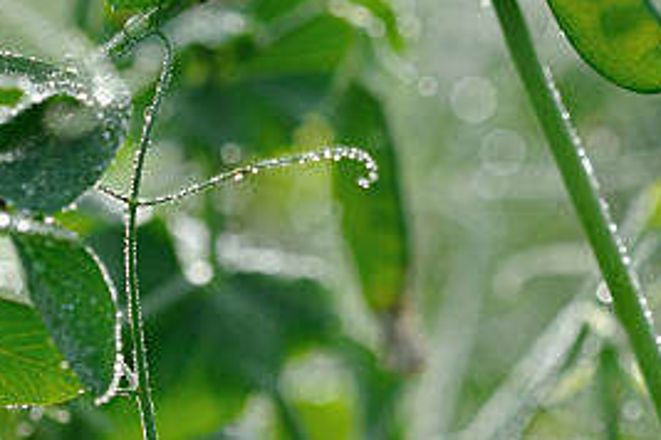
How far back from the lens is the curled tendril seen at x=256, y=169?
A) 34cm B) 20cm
A) 34cm
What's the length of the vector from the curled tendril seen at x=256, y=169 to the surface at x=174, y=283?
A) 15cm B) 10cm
A) 15cm
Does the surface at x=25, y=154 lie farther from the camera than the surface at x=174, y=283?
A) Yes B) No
B) No
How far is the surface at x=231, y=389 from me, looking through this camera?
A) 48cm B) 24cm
A) 48cm
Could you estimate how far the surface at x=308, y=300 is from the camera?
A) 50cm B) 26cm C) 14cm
A) 50cm
